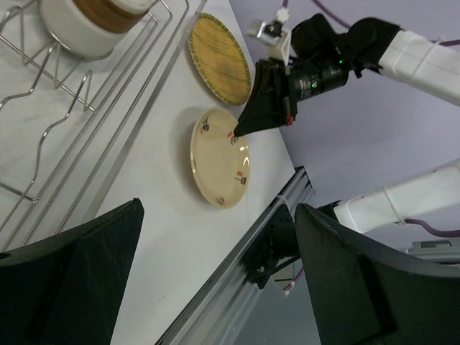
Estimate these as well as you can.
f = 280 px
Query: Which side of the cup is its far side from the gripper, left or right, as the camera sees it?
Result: left
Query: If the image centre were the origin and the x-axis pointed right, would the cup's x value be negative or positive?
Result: negative
